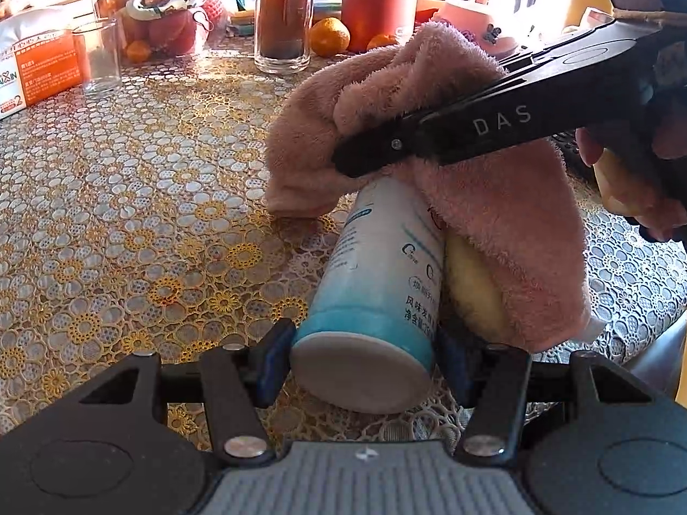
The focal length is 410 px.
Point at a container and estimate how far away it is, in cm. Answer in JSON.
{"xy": [362, 352], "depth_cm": 11.0}
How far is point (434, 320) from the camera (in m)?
0.129
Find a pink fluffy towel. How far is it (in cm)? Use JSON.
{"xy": [509, 200], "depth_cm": 14.9}
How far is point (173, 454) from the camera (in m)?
0.053
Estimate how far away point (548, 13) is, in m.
2.323
